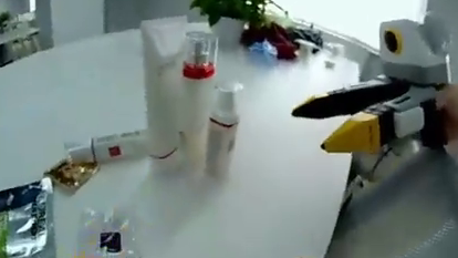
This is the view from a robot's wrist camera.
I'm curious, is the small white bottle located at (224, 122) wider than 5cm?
no
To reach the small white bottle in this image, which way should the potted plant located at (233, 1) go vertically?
down
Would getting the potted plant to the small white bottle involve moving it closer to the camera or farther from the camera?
closer
